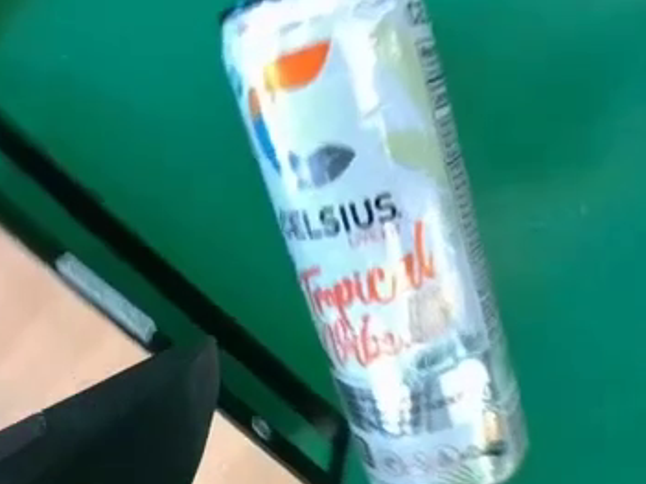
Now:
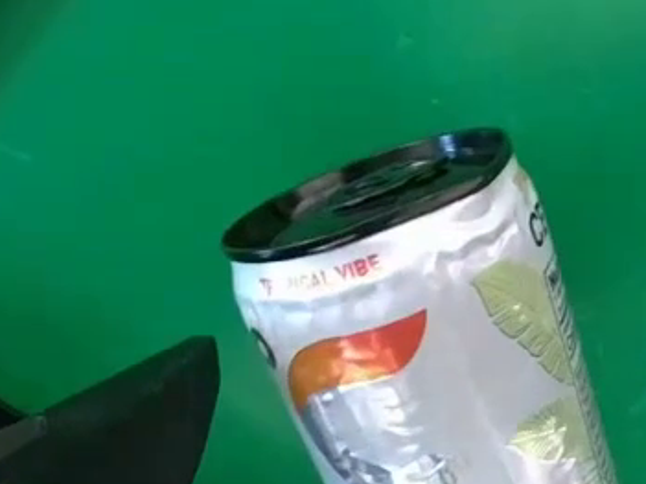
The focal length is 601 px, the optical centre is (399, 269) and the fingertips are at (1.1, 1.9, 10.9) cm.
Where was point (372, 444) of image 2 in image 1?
[294, 139]
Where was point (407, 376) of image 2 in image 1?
[316, 87]
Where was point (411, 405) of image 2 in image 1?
[318, 109]
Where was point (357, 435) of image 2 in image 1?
[285, 133]
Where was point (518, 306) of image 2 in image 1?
[393, 51]
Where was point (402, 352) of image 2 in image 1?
[314, 68]
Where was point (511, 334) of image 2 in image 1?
[388, 69]
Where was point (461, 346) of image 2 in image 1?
[352, 68]
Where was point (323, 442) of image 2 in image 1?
[266, 145]
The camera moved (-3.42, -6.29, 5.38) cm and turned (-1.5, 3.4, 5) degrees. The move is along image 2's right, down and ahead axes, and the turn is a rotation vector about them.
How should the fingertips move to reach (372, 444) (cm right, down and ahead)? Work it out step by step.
Same point in image 1: (294, 139)
Lens distortion: small
With the camera's turn undone = (294, 139) rotated by (1.5, -3.4, -5) degrees = (244, 132)
Disparity in y = 132 - 444 = -312 px
Pixels from centre = 132 - 269 = -137 px
Depth = (focal length * move down - pixels from centre * move ahead) / disparity = (601 * (-6.29) - (-137) * 5.38) / (-312) = (-3780.29 - (-737.06)) / (-312) = -3043.23 / (-312) = 9.8 cm
Right of the camera = (x - centre x) * depth / focal length = (372 - 399) * 9.8 / 601 = -0.4 cm
Down from the camera = (y - centre y) * depth / focal length = (444 - 269) * 9.8 / 601 = 2.9 cm
Offset = (right, down, depth) - fingertips = (-0.4, 2.9, 9.8) - (1.1, 1.9, 10.9) = (-1.5, 1.0, -1.1) cm
Between the fingers? yes
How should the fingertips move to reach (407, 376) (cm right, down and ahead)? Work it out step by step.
Same point in image 1: (316, 87)
Lens distortion: small
With the camera's turn undone = (316, 87) rotated by (1.5, -3.4, -5) degrees = (262, 77)
Disparity in y = 77 - 376 = -299 px
Pixels from centre = 77 - 269 = -192 px
Depth = (focal length * move down - pixels from centre * move ahead) / disparity = (601 * (-6.29) - (-192) * 5.38) / (-299) = (-3780.29 - (-1032.96)) / (-299) = -2747.33 / (-299) = 9.2 cm
Right of the camera = (x - centre x) * depth / focal length = (407 - 399) * 9.2 / 601 = 0.1 cm
Down from the camera = (y - centre y) * depth / focal length = (376 - 269) * 9.2 / 601 = 1.6 cm
Offset = (right, down, depth) - fingertips = (0.1, 1.6, 9.2) - (1.1, 1.9, 10.9) = (-1.0, -0.3, -1.7) cm
Between the fingers? yes
